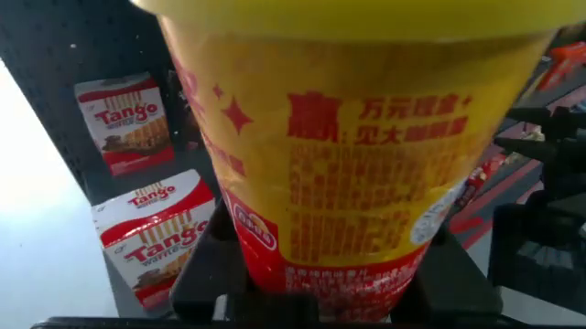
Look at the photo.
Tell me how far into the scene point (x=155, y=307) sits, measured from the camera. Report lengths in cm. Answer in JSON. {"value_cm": 33.1}
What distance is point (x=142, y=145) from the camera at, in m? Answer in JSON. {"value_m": 0.453}
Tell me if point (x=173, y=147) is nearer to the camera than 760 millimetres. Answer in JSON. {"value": true}
